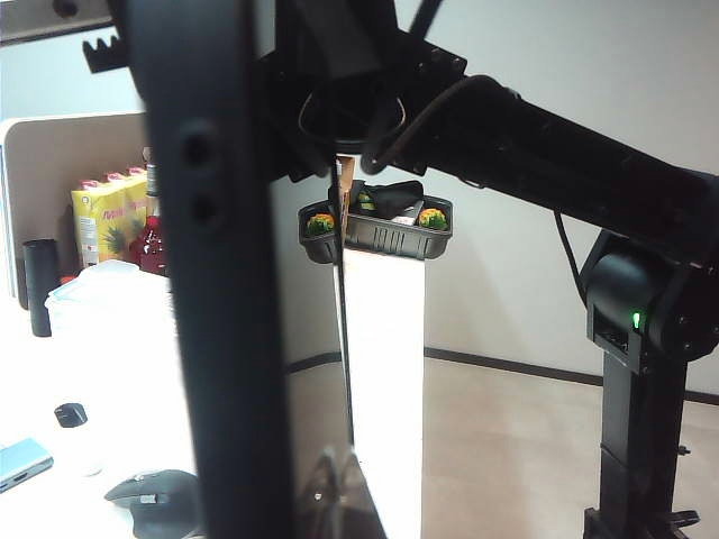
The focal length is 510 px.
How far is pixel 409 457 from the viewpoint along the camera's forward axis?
2.316 feet

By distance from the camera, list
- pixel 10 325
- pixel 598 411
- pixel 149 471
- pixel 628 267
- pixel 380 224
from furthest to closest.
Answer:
pixel 598 411 → pixel 380 224 → pixel 10 325 → pixel 149 471 → pixel 628 267

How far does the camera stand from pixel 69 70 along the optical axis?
2.10m

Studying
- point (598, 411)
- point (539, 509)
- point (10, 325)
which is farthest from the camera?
point (598, 411)

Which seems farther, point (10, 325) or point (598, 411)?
point (598, 411)

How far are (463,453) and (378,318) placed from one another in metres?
1.03

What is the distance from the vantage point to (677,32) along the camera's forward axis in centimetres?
172.9

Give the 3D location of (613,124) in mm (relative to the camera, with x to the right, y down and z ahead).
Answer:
(893, -537, 1872)

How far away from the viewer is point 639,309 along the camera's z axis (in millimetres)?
333

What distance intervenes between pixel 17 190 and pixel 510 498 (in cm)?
164.6

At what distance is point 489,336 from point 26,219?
2014 mm

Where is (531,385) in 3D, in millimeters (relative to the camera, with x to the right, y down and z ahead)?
(777, 549, 2441)

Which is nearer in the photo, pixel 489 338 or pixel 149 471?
pixel 149 471

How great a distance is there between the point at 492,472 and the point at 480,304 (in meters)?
0.80

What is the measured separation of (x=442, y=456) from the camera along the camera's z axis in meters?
1.87

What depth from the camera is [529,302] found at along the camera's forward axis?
93.01 inches

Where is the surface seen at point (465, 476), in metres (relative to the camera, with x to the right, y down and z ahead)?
(0.337, 0.721, 1.792)

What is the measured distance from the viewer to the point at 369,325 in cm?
108.0

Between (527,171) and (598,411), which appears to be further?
(598,411)

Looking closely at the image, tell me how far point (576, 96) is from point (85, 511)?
190.4cm

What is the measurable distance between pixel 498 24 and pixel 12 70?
6.495 feet

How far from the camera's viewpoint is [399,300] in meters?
1.24

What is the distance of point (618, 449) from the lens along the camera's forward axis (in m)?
0.39
